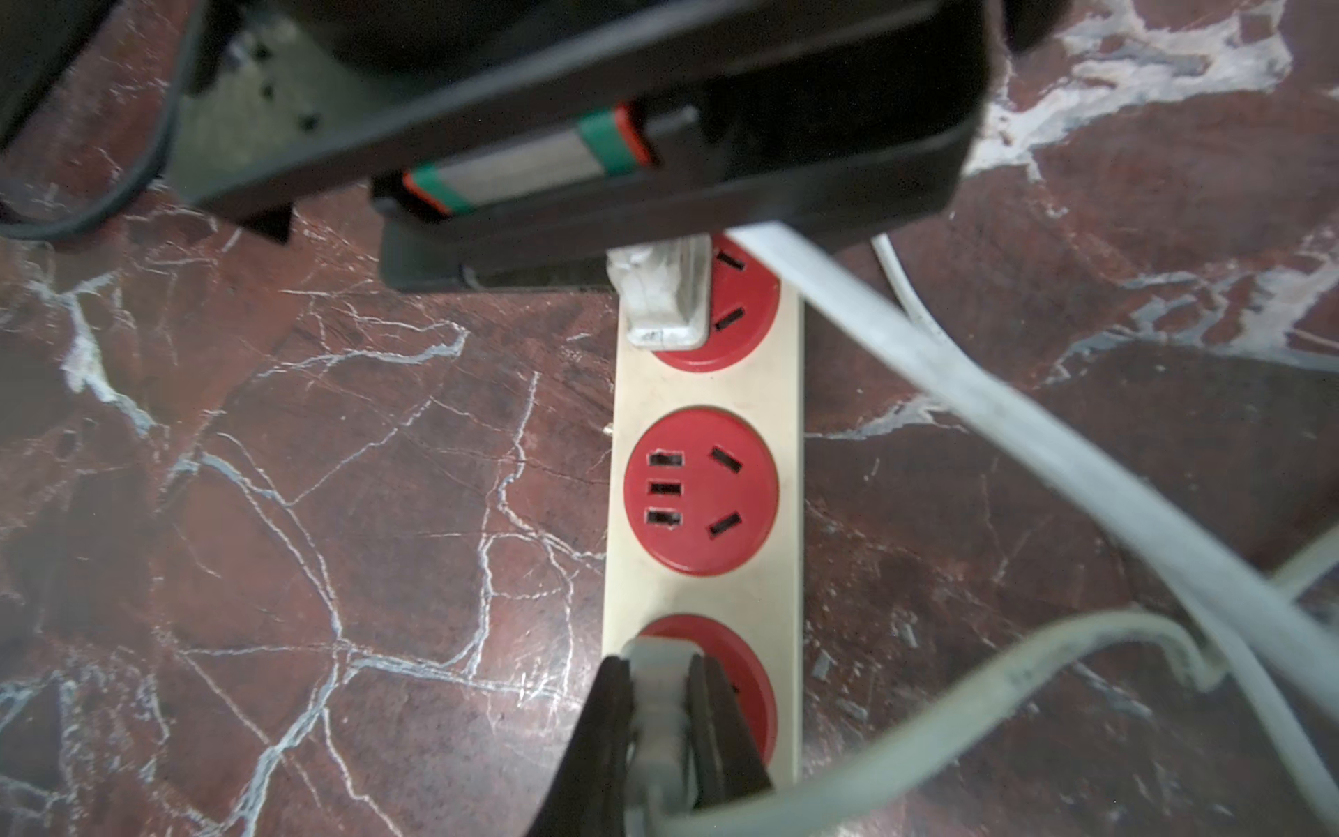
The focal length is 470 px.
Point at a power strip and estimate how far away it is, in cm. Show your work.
Position in the image: (750, 597)
Opposite edges: (607, 535), (802, 536)
Size in the image = sqrt((802 - 607)^2 + (536 - 535)^2) = 195 px
True size ≈ 4.7 cm
Distance from the camera = focal length * true size / size in the image = 470 * 4.7 / 195 = 11.3 cm
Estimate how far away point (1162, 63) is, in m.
0.129
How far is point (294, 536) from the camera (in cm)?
17.3
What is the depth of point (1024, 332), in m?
0.129
